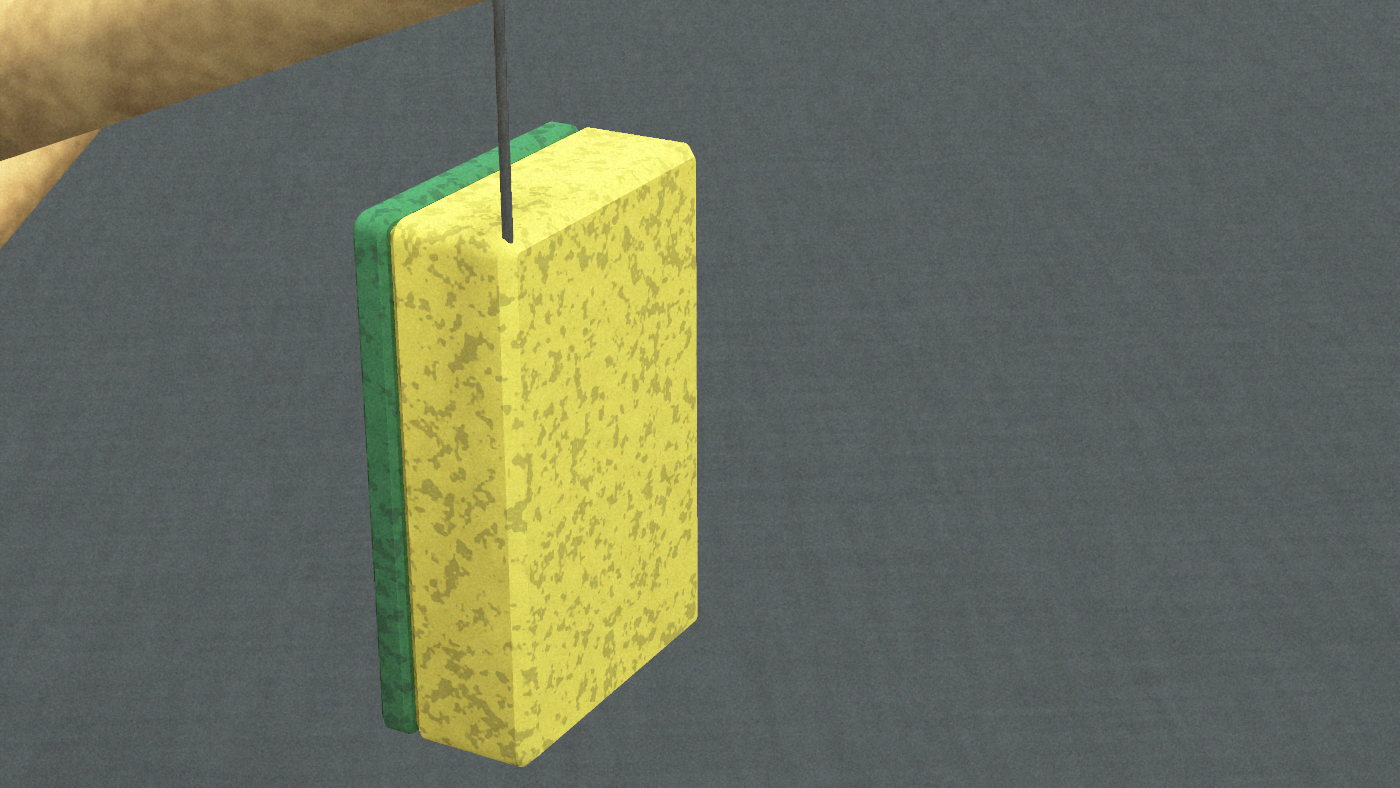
Along the viewing direction, how far away is the sponge @ column 530, row 433? Report lengths in cm. Roughly is fine.

Its depth is about 37 cm.

Along the viewing direction, how far away is the point at column 171, row 72? Report lengths in cm. Roughly is fine.

Its depth is about 20 cm.

Along the viewing direction, how far away is the point at column 687, row 232? Report lengths in cm. Roughly is fine.

Its depth is about 40 cm.

Along the viewing direction, how far away is the point at column 1176, row 699? Report lengths in cm. Roughly is fine.

Its depth is about 54 cm.

Along the viewing direction, how far away is the point at column 359, row 583? Report lengths in cm. Roughly is fine.

Its depth is about 60 cm.

